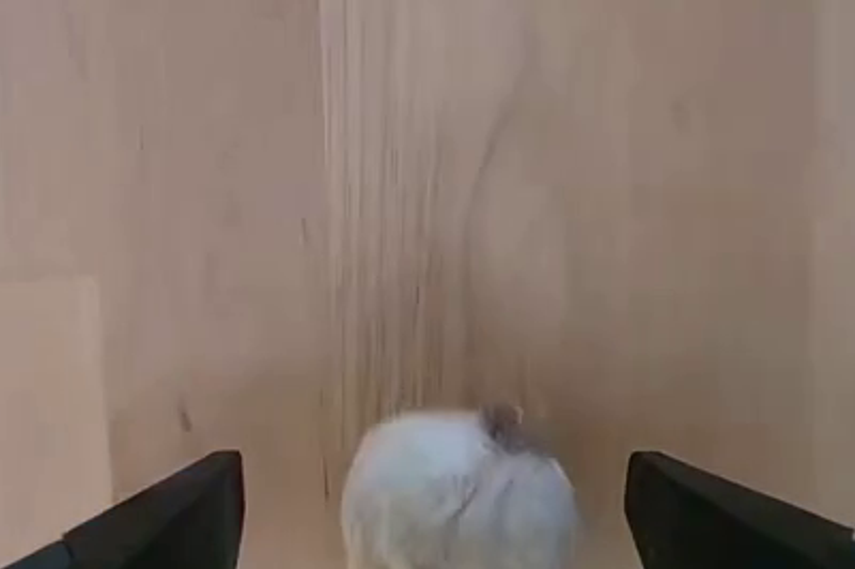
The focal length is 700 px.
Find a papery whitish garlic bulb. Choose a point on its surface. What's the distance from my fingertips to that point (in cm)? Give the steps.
Where the fingertips would meet: at (446, 491), depth ≈ 11.0 cm
Papery whitish garlic bulb: at (458, 499), depth ≈ 10.0 cm
Forward = object depth − fingertip depth = 10.0 − 11.0 = -1.0 cm
Right of the fingertips ≈ 0.1 cm
Down from the fingertips ≈ -0.1 cm
Total distance = √(forward² + right² + down²) = √((-1.0)² + 0.1² + (-0.1)²) = 1.0 cm
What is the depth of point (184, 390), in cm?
13.7
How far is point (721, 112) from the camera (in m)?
0.127
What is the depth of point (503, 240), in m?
0.131
